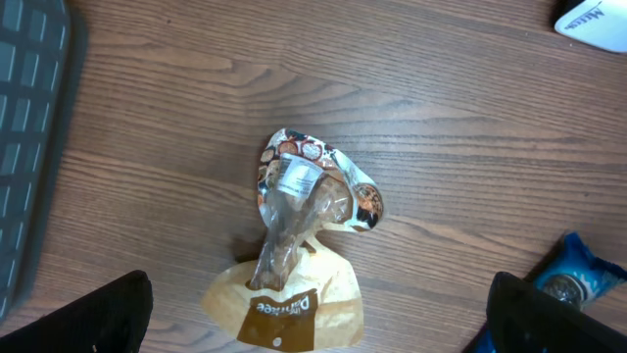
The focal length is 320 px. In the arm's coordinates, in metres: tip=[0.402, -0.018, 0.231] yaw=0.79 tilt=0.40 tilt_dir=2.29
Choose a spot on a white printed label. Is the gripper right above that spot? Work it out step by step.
White printed label: at (299, 175)
Spot straight below the gripper: (307, 203)
Gap right in the image ≈ -0.006 m
Gap up in the image ≈ 0.025 m
Image right, in the arm's axes = (cos(yaw), sin(yaw)) = (cos(0.79), sin(0.79)) = (0.704, 0.710)
Image up, in the arm's axes = (-sin(yaw), cos(yaw)) = (-0.710, 0.704)
Move = gap right × image right + gap up × image up = -0.006 × (0.704, 0.710) + 0.025 × (-0.710, 0.704) = (-0.022, 0.013) m
Target = tip + move = (0.402, -0.018) + (-0.022, 0.013) = (0.380, -0.005) m
Distance to move = √((-0.022)² + 0.013²) = 0.026 m
Lined up (within 0.02 m)? 0.026 ≥ 0.02, so no
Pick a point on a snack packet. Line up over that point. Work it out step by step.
Snack packet: at (281, 300)
Spot straight below the gripper: (307, 203)
Gap right in the image ≈ -0.022 m
Gap up in the image ≈ -0.089 m
Image right, in the arm's axes = (cos(yaw), sin(yaw)) = (cos(0.79), sin(0.79)) = (0.704, 0.710)
Image up, in the arm's axes = (-sin(yaw), cos(yaw)) = (-0.710, 0.704)
Move = gap right × image right + gap up × image up = -0.022 × (0.704, 0.710) + (-0.089) × (-0.710, 0.704) = (0.048, -0.078) m
Target = tip + move = (0.402, -0.018) + (0.048, -0.078) = (0.450, -0.096) m
Distance to move = √(0.048² + (-0.078)²) = 0.092 m
Lined up before the move (within 0.02 m)? 0.092 ≥ 0.02, so no
